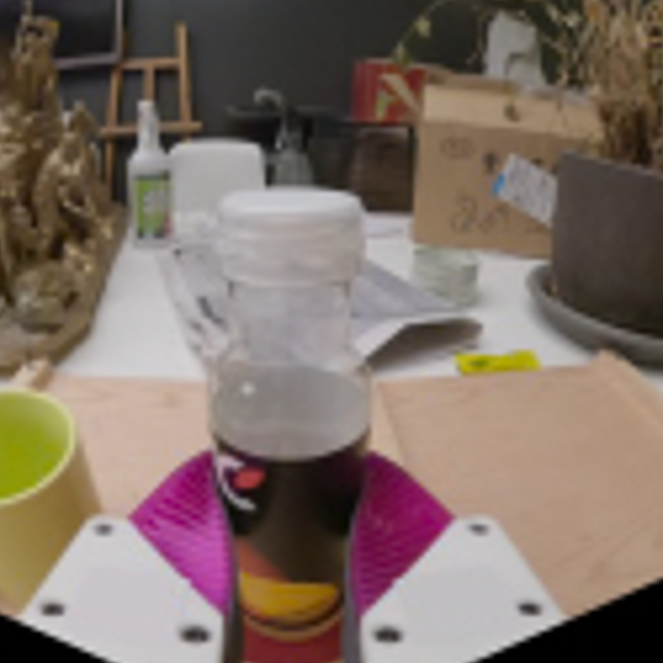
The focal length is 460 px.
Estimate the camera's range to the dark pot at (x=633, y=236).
It's about 38.8 centimetres away.
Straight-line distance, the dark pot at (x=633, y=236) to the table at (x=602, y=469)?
Roughly 24.2 centimetres in a straight line.
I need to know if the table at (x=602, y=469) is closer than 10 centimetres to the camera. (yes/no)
no
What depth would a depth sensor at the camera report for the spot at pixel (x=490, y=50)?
Estimated at 182.6 centimetres.
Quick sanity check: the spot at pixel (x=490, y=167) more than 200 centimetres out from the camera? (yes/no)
no
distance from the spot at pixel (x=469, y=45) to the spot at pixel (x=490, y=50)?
approx 37.5 centimetres
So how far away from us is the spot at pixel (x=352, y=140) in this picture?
180.4 centimetres.
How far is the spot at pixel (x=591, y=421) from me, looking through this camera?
That's 34.2 centimetres.
